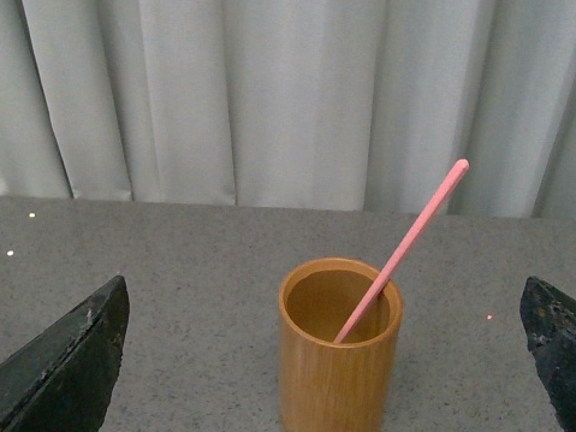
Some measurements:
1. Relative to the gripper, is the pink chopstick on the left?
no
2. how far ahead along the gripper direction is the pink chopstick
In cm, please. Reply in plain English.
Around 18.7 cm to go.
